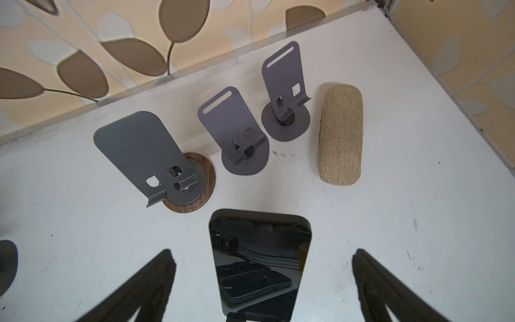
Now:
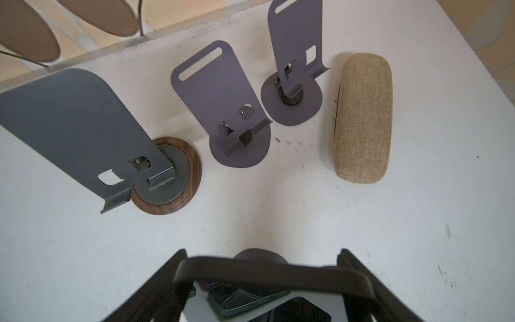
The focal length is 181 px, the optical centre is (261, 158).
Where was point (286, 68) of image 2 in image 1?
[278, 99]
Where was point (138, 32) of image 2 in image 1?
[166, 72]
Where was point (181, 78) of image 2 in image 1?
[204, 112]
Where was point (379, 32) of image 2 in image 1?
[355, 65]
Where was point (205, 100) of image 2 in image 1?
[220, 126]
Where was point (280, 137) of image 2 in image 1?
[277, 151]
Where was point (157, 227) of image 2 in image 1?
[181, 223]
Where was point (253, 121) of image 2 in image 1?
[254, 139]
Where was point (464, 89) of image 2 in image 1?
[426, 108]
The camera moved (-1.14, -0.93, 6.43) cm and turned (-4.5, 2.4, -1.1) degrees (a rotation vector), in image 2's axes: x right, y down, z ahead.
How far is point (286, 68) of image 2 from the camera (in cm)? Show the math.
Match in image 1: (278, 99)
Lens distortion: small, but non-square pixels can throw off triangulation
Estimated depth ≈ 19.6 cm
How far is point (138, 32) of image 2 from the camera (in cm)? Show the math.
Match in image 1: (166, 72)
Lens distortion: small, but non-square pixels can throw off triangulation
Estimated depth ≈ 29.9 cm
